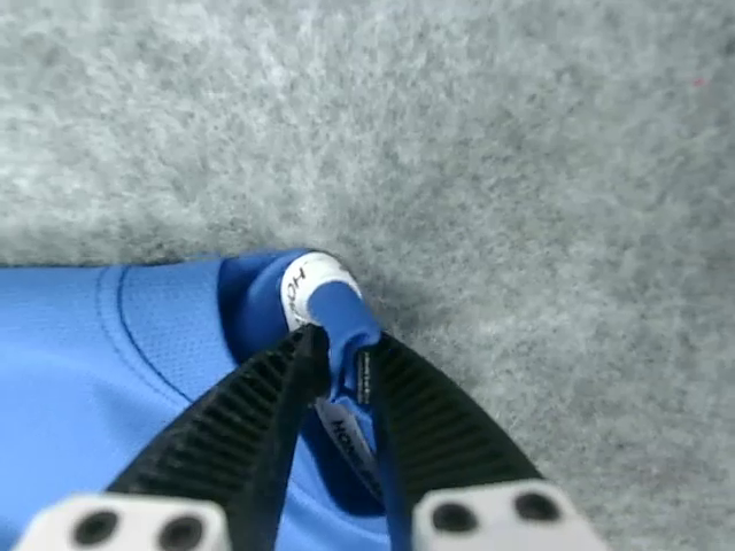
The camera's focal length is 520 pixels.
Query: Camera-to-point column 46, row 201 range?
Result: 0.111m
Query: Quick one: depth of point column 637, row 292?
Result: 0.117m
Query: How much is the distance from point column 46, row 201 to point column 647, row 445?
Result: 0.158m
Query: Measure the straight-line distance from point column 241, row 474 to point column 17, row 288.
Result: 0.074m
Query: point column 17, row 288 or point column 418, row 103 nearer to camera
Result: Point column 418, row 103
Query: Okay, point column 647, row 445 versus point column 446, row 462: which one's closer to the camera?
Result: Point column 446, row 462
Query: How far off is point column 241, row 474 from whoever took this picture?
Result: 0.086m
